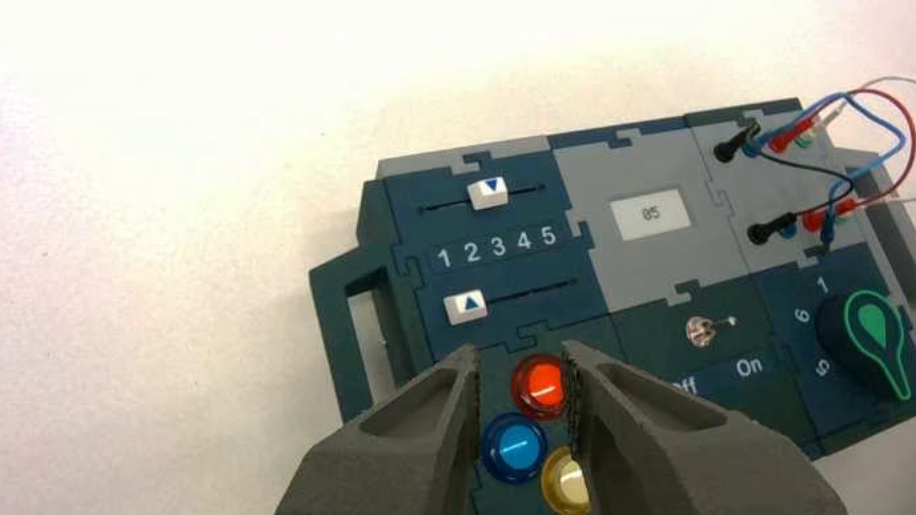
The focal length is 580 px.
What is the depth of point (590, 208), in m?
0.335
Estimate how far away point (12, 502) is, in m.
0.294
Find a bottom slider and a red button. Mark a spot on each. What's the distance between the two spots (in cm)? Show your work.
Bottom slider: at (466, 305), depth ≈ 29.3 cm
Red button: at (539, 382), depth ≈ 28.9 cm
Difference in the image plane ≈ 5.3 cm
Depth difference = 29.3 - 28.9 = 0.4 cm
Straight-line distance = √(difference in the image plane² + depth difference²) = √(5.3² + 0.4²) = 5.3 cm
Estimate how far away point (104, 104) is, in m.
0.367
